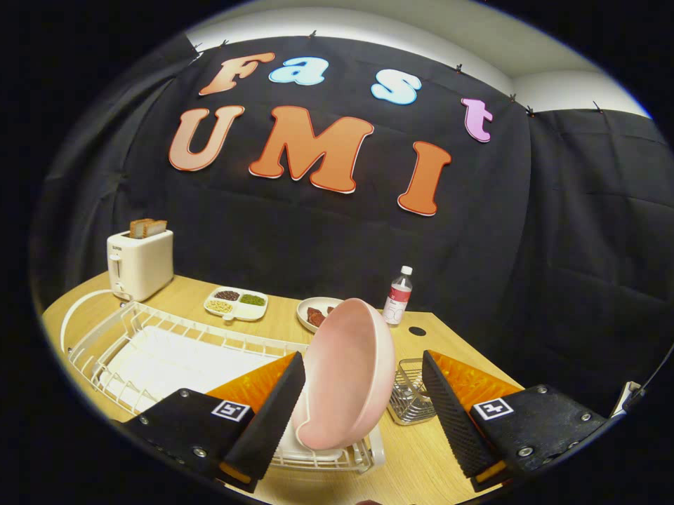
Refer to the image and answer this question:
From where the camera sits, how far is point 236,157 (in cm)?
66.2

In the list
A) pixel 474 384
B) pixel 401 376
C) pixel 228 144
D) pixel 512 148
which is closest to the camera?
pixel 474 384

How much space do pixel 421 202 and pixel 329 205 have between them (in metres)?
0.318

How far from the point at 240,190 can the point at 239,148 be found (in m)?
0.175

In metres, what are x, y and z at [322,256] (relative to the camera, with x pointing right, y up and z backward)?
(-0.047, -0.014, -0.746)

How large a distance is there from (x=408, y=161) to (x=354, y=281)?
0.515m

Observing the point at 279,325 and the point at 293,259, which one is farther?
the point at 293,259

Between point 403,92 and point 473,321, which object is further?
point 473,321

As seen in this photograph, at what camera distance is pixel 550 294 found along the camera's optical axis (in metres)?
0.612

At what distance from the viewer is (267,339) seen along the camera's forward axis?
12.78 inches

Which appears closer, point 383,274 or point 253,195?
point 253,195

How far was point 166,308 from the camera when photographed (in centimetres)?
41.9

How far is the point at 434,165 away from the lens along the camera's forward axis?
725 millimetres

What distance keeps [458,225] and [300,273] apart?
1.989ft

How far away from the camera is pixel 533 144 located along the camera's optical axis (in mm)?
678

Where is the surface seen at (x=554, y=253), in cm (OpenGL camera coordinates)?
(87.9, 0.9, -62.3)

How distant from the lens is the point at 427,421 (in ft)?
0.762

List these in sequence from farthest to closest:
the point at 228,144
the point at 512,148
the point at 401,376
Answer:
the point at 512,148
the point at 228,144
the point at 401,376

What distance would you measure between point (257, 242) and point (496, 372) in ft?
2.618

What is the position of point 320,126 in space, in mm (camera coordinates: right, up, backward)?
(-68, 488, -667)

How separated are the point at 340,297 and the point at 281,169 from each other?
526 mm

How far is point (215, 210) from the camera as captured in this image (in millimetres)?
689

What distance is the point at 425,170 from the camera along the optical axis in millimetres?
725
